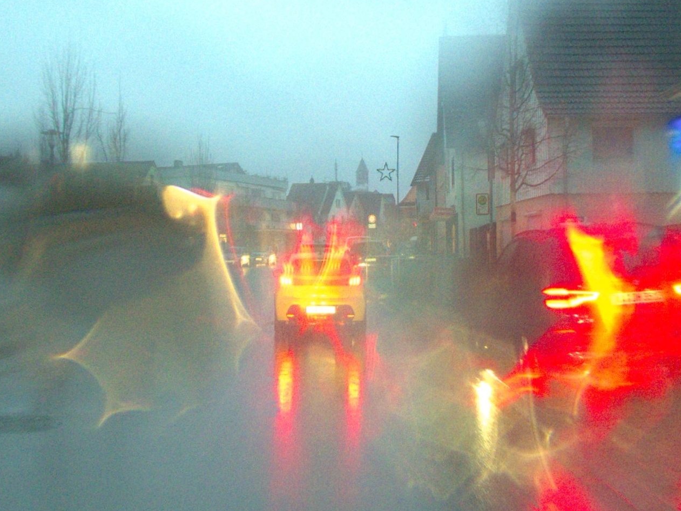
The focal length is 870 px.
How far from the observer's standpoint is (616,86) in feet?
88.2

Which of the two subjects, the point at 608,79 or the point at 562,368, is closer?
the point at 562,368

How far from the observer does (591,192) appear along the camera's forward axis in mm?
26458

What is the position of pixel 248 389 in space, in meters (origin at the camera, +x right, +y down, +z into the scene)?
(-1.00, 1.38, 9.43)

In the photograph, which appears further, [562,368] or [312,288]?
[312,288]

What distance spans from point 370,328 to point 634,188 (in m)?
14.2

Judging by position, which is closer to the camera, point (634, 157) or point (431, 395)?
point (431, 395)

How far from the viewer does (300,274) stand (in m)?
15.5

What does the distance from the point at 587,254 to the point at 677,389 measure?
1653mm

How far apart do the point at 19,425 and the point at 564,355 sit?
5.05 m

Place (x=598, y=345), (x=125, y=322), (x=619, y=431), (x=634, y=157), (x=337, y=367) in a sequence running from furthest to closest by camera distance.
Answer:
(x=634, y=157) → (x=125, y=322) → (x=337, y=367) → (x=598, y=345) → (x=619, y=431)

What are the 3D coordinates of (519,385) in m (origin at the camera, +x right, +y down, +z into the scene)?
(2.00, 1.39, 9.81)

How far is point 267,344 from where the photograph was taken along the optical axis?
15138mm

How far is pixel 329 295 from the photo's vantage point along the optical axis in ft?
50.7

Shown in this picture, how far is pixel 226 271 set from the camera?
207 ft

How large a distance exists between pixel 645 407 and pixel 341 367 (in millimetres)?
7722

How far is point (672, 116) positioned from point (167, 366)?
66.2ft

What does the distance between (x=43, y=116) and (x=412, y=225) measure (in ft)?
162

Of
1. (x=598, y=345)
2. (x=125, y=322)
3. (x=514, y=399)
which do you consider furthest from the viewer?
(x=125, y=322)

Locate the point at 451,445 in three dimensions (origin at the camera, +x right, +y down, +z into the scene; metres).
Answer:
(0.87, 1.42, 6.87)

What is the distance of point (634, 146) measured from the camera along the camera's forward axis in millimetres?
26588

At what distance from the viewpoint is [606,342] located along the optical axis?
8.44 m

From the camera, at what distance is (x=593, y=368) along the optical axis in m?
8.41
